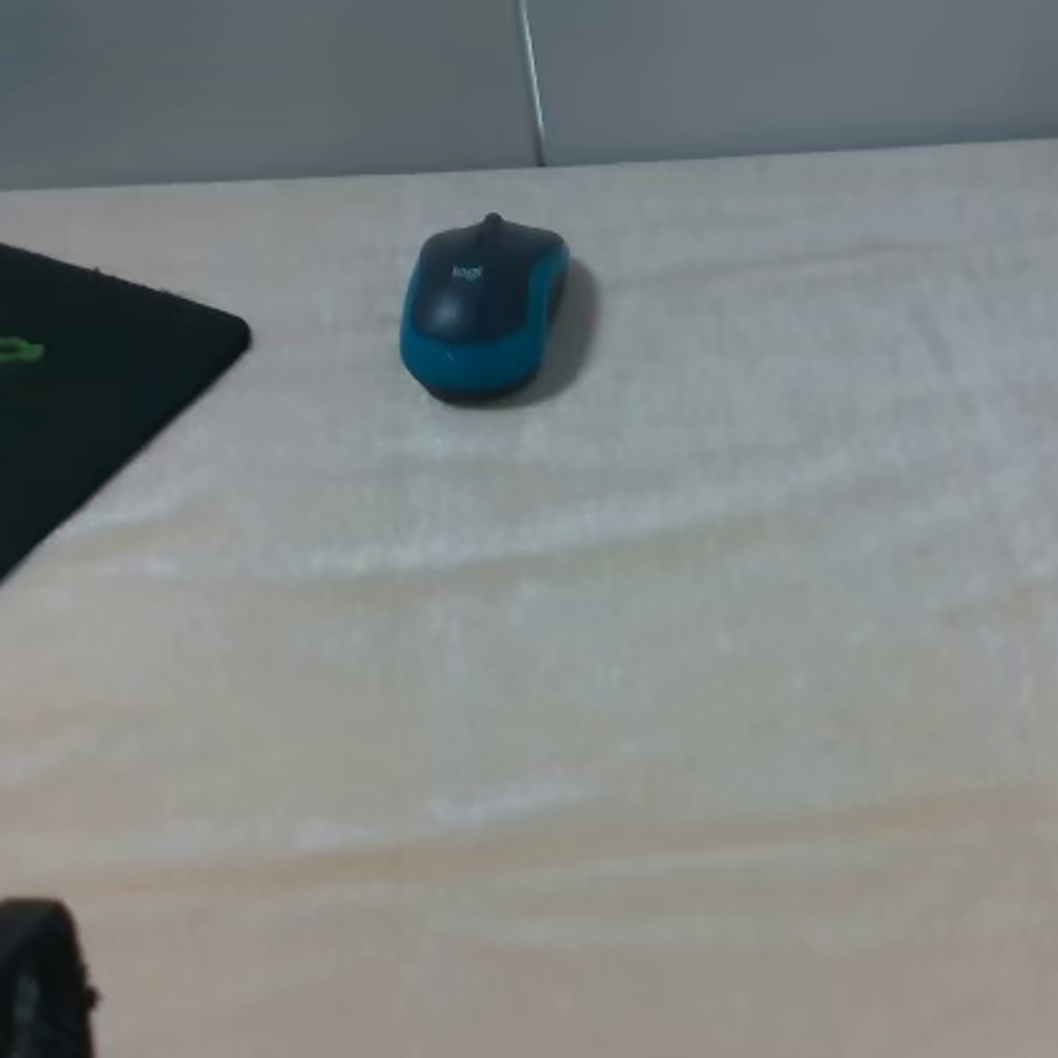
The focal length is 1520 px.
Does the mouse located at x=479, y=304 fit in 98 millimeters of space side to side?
Yep.

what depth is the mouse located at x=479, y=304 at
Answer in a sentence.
The distance from the camera to the mouse located at x=479, y=304 is 546 millimeters.

